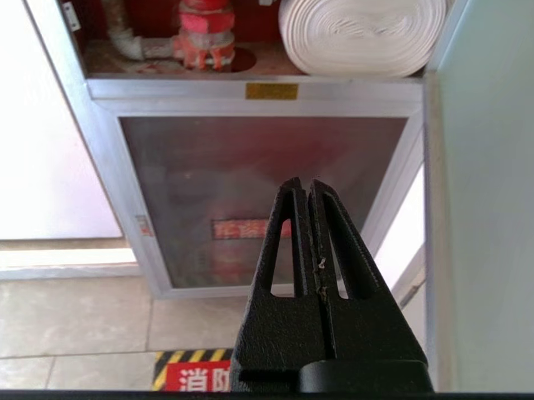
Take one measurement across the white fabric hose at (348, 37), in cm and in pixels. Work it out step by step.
Physical span ≈ 26.9 cm
Edges: (282, 37), (437, 37)
Span in the image = 437 - 282 = 155 px
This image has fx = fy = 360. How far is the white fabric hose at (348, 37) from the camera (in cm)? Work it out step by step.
Distance = focal length · physical span / span in the image = 360 · 26.9 / 155 = 62.5 cm
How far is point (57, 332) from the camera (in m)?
1.276
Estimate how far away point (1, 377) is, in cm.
116.8
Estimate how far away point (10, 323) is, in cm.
127.9
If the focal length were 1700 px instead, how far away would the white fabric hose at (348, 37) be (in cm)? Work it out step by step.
Distance = focal length · physical span / span in the image = 1700 · 26.9 / 155 = 295.0 cm
